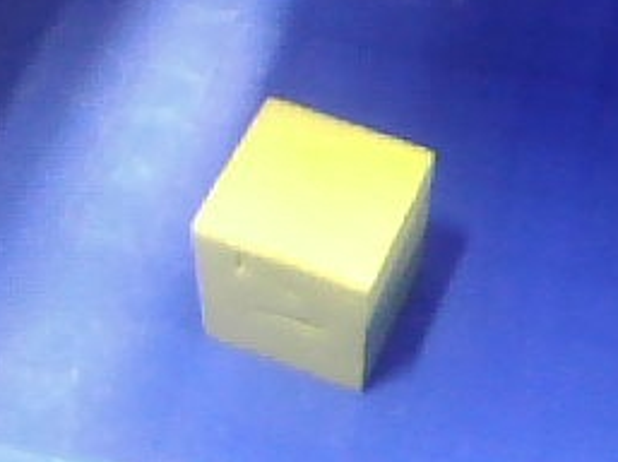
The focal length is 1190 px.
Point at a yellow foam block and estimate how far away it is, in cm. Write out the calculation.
Pixel: (311, 220)
Edges: (263, 355), (349, 123)
Apparent size = √((349 − 263)² + (355 − 123)²) = 247 px
Actual size ≈ 8.2 cm
Depth = focal length × actual size / apparent size = 1190 × 8.2 / 247 = 39.5 cm
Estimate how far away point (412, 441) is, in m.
0.390
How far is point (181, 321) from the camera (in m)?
0.408
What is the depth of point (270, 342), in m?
0.394
